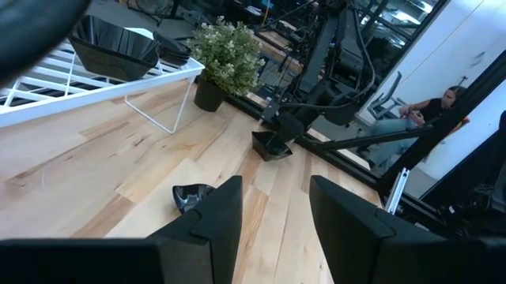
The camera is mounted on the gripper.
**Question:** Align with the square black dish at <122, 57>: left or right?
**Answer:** left

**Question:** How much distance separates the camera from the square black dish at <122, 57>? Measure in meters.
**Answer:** approximately 0.275 metres

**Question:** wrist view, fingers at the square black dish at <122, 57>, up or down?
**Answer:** up

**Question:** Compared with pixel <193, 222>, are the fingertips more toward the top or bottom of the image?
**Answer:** top

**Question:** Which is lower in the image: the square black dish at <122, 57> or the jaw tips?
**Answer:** the jaw tips

